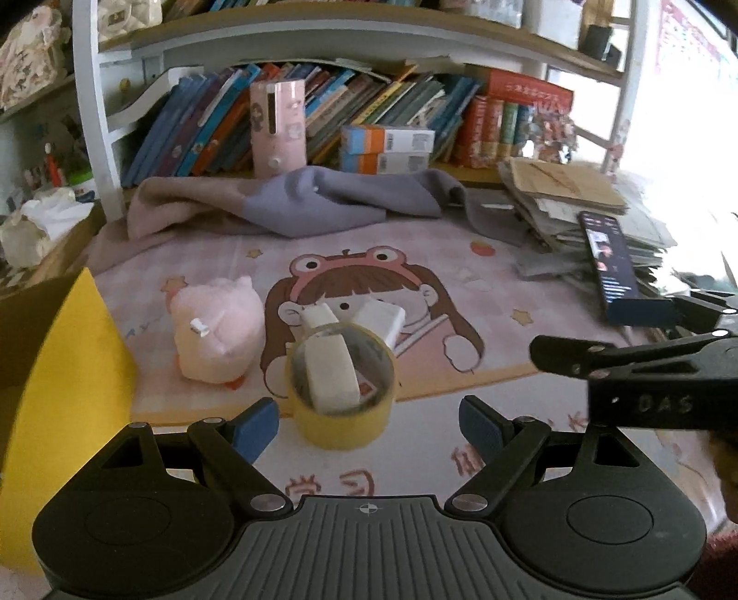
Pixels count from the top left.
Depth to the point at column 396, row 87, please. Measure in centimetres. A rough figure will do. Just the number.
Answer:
49
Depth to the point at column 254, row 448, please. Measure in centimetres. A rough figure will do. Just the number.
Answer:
11
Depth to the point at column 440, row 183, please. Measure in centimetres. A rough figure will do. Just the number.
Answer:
50
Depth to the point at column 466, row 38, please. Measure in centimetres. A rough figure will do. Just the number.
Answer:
46
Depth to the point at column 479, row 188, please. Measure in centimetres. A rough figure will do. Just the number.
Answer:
57
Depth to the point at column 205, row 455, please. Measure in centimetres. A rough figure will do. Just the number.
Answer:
7
